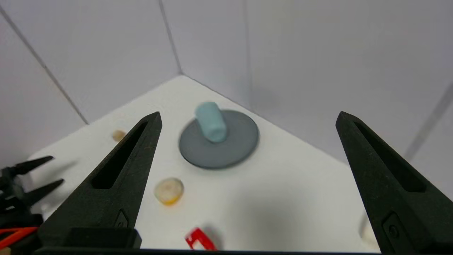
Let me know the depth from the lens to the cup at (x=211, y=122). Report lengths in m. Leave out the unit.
0.634
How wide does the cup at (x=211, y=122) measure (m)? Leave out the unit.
0.070
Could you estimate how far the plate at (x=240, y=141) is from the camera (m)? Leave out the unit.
0.665
